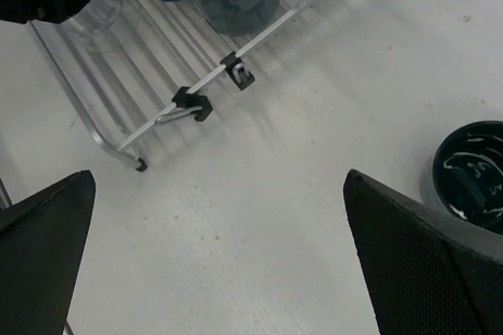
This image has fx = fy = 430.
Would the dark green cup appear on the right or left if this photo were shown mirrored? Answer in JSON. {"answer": "left"}
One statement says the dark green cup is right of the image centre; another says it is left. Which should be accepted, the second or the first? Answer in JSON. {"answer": "the first"}
